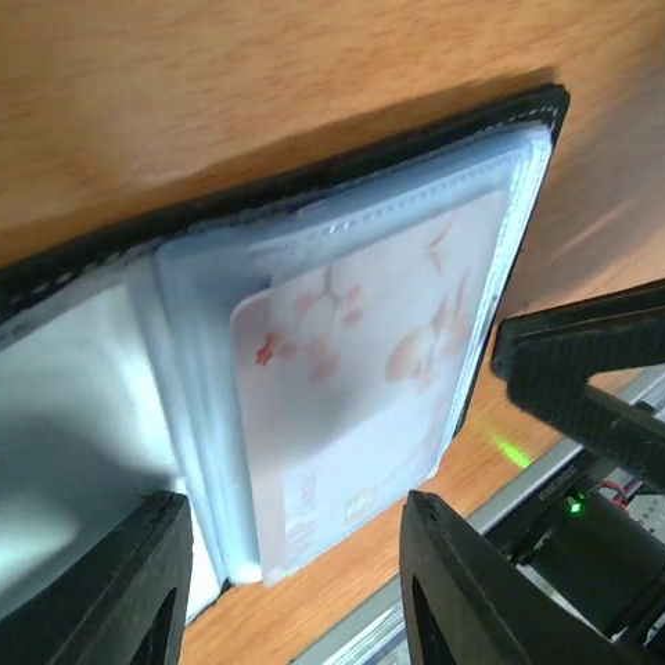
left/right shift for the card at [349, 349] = right by 9 mm
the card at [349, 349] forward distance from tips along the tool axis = 6 mm
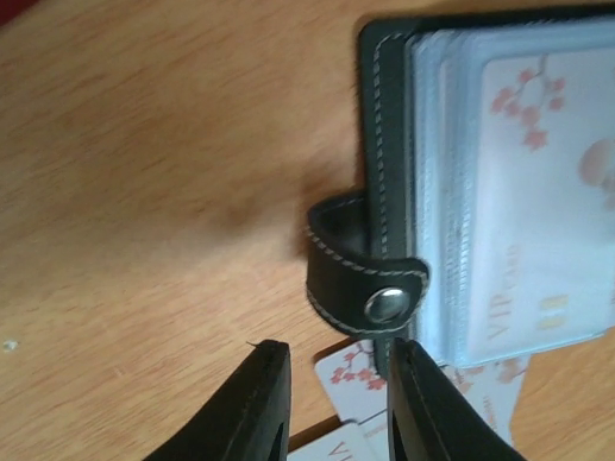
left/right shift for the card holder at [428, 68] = right by 20 mm
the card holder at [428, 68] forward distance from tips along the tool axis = 37 mm
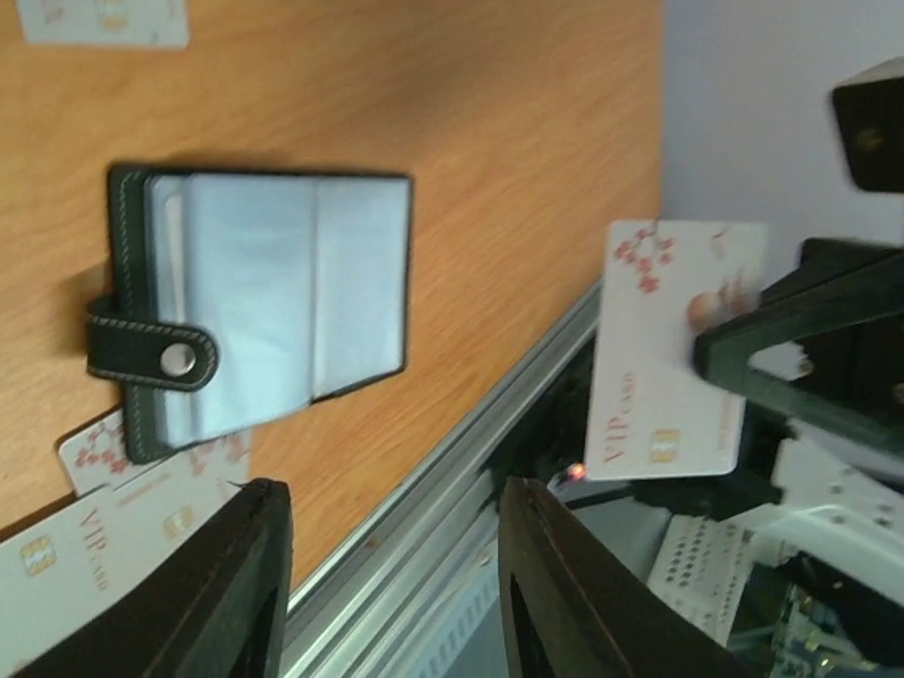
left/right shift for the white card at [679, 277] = right by 88 mm
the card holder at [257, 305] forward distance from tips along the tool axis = 138 mm
